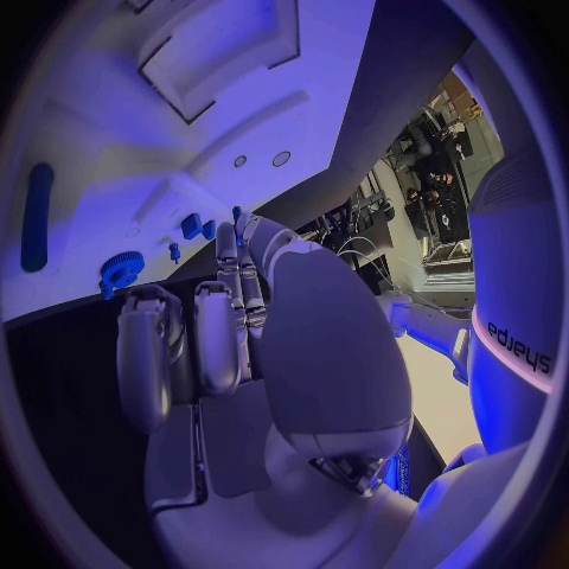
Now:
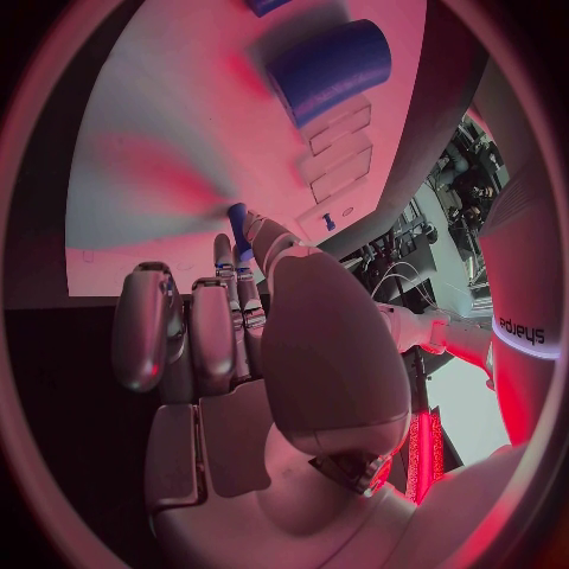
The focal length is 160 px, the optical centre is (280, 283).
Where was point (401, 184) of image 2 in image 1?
[366, 136]
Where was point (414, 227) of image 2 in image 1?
[372, 202]
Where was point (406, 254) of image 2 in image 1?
[362, 229]
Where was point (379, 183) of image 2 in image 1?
[335, 121]
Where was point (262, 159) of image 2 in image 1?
out of view
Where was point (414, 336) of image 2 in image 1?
hidden
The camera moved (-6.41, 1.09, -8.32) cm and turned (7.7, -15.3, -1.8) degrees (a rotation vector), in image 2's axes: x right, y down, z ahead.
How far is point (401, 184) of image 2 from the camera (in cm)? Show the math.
Same point in image 1: (366, 136)
Lens distortion: too large to triangulate
Depth ≈ 25.1 cm
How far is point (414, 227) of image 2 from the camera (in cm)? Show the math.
Same point in image 1: (372, 202)
Lens distortion: too large to triangulate
Depth ≈ 117.0 cm
